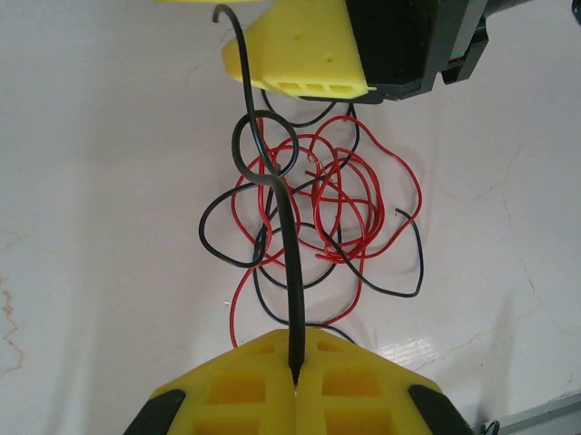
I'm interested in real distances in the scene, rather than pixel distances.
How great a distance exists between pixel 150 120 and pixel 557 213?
1.384 ft

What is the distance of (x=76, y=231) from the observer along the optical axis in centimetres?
28.4

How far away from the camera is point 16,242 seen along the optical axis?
0.274 meters

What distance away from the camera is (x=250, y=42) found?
0.154m

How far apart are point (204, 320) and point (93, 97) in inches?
8.18

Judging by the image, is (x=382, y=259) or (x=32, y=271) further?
(x=382, y=259)

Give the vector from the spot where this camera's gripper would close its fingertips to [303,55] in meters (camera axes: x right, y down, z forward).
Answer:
(0.004, -0.102, 0.054)

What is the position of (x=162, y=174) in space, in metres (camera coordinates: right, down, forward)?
(-0.109, -0.036, 0.301)

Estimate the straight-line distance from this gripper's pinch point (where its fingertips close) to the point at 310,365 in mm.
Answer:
22

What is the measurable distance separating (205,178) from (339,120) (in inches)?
5.37

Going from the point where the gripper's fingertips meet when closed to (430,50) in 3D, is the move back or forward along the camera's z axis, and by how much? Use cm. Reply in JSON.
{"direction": "forward", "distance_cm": 1.8}

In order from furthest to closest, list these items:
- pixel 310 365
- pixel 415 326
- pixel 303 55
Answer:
pixel 415 326 > pixel 303 55 > pixel 310 365

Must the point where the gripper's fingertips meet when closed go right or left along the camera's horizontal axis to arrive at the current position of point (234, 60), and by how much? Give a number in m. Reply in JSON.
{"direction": "left", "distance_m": 0.026}

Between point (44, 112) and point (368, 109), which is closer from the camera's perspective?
point (44, 112)

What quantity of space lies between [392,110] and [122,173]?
0.256 m

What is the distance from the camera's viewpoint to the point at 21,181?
0.914 ft

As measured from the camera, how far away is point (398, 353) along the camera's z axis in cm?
33.0

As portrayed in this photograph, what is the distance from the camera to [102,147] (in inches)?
11.53

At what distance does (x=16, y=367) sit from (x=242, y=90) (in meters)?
0.286

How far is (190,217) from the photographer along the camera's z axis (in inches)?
11.91

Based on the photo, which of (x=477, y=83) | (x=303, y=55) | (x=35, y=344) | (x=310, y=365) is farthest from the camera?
(x=477, y=83)

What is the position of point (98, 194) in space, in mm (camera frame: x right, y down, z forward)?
(-157, -18, 289)

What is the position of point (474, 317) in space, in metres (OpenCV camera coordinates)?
(0.181, 0.099, 0.349)

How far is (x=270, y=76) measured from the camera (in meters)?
0.151

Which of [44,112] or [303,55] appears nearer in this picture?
[303,55]

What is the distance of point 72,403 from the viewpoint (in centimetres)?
27.3
